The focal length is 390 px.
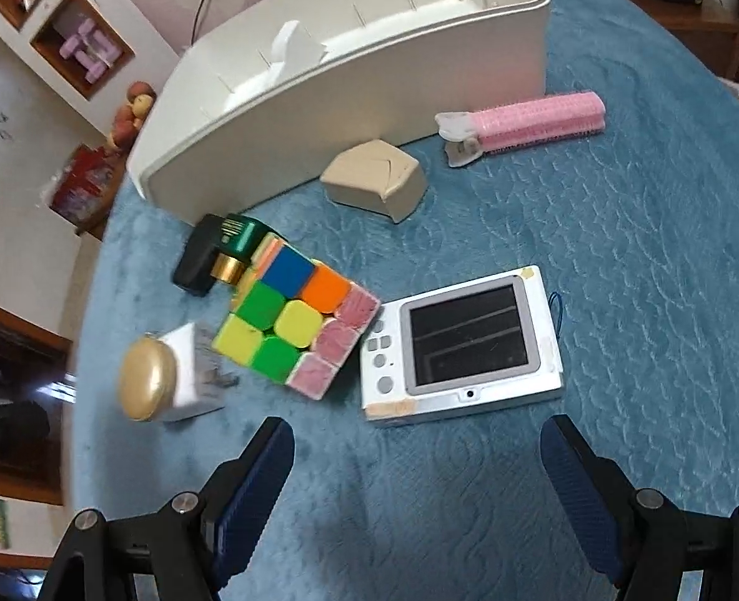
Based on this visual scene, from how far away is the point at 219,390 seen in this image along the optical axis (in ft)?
0.732

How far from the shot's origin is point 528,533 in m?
0.133

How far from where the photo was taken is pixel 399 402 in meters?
0.161

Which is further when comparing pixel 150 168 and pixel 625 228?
pixel 150 168

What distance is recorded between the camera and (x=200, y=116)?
345 mm

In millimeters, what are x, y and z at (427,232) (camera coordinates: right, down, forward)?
(32, -39, 213)

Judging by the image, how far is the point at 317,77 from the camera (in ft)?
0.611

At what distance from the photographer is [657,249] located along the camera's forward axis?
154mm

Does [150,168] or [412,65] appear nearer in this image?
[412,65]

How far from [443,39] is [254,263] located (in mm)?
152

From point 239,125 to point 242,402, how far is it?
167mm

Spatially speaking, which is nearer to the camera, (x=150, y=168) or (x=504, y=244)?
(x=504, y=244)

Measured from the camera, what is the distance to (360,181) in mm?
215

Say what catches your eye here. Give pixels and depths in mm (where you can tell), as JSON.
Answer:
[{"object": "wooden sideboard", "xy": [707, 23]}, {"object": "plush blue textured cloth", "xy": [693, 265], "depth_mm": 142}]

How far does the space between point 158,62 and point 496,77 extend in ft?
4.207

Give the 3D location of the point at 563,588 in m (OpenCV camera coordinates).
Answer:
(0.079, 0.124, 0.115)

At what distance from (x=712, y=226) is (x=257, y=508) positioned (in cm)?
23.8

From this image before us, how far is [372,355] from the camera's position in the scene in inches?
6.90
